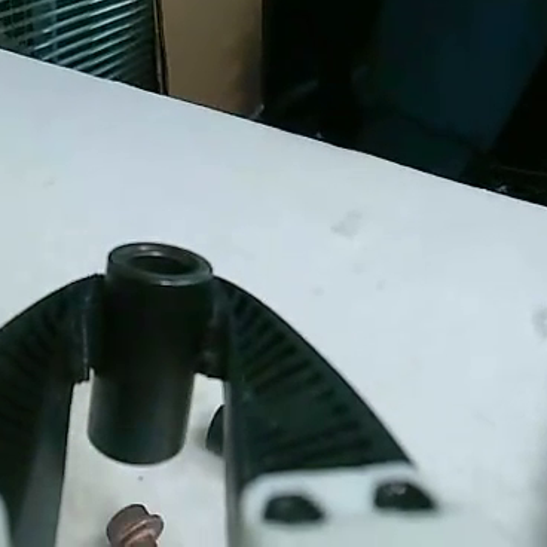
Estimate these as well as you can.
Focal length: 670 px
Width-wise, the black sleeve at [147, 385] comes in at 2 cm.
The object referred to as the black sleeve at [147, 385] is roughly 4 cm long.
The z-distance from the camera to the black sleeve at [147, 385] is 12 cm.
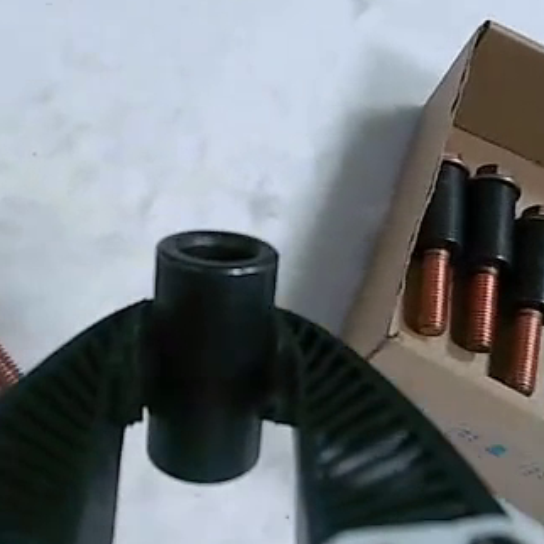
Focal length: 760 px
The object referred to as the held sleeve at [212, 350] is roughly 4 cm long.
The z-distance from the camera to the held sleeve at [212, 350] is 12 cm.
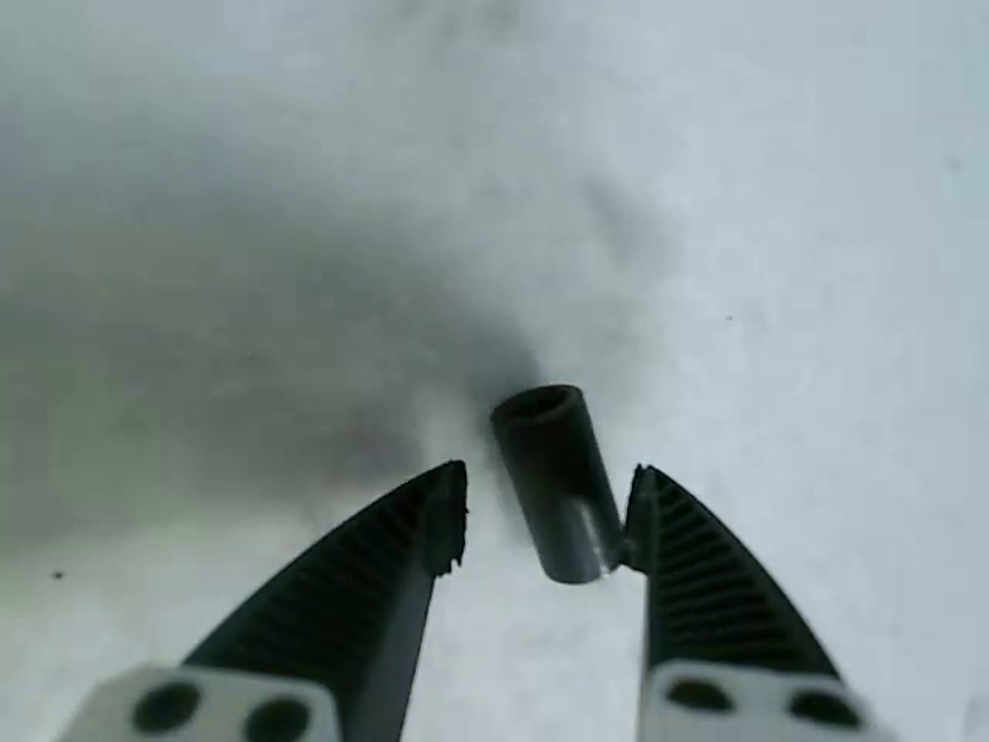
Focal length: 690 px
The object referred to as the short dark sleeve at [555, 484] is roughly 3 cm long.
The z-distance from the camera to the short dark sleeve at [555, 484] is 12 cm.
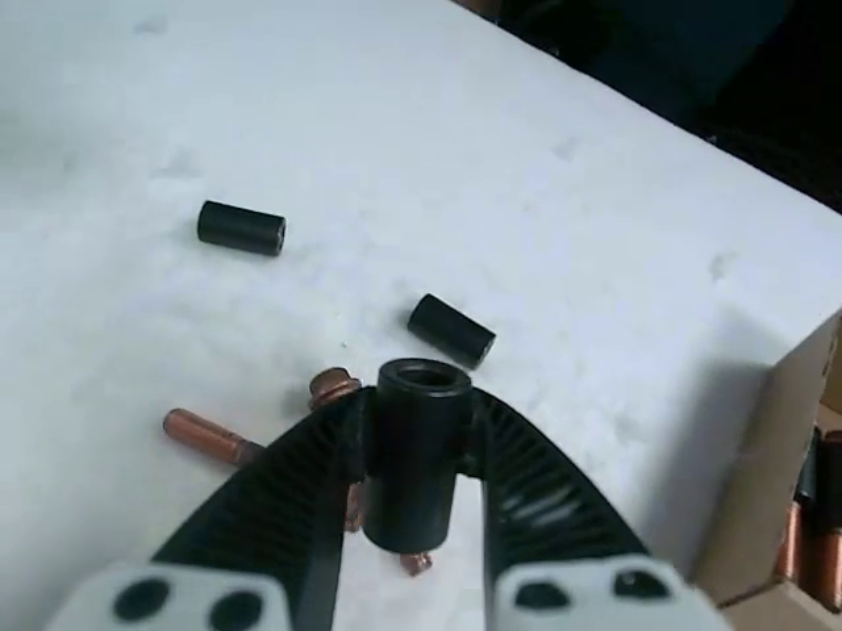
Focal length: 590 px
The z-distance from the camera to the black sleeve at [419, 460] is 12 cm.
